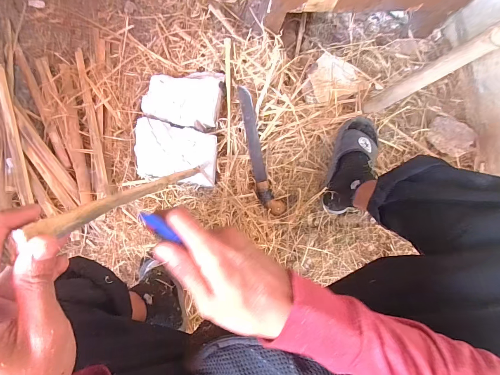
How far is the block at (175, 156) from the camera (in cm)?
69.6
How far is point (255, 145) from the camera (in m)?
0.69
